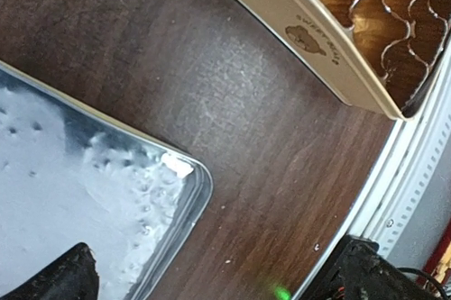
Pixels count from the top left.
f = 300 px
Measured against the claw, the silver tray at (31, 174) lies left.
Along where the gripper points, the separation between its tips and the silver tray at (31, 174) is 5.3 centimeters.
